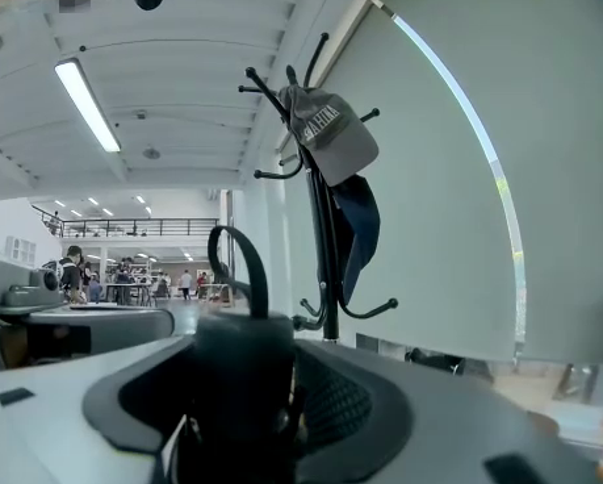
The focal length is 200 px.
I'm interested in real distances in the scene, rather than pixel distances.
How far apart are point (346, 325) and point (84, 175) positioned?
13.374 feet

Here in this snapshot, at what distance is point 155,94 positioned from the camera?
132.9 cm

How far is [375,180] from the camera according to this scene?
1058 mm

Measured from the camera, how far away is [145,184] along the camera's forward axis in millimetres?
2410

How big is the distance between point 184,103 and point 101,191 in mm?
2130

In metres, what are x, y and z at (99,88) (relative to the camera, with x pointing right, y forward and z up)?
(-1.763, 0.954, 1.500)

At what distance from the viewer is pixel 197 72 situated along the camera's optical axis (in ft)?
4.32

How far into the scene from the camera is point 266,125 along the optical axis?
6.417ft

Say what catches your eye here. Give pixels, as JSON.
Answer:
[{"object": "folded black umbrella", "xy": [229, 435]}]

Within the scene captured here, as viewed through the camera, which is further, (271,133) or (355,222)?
(271,133)

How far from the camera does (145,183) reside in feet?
7.90

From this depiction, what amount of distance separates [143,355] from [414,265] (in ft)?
3.24

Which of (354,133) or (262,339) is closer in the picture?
(262,339)

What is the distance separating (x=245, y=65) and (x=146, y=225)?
10.818ft

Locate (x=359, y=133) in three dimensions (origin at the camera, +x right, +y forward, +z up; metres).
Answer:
(0.109, 0.337, 0.191)

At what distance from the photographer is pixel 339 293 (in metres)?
0.40

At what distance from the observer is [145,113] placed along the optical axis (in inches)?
58.49

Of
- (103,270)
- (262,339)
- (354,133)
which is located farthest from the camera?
(103,270)
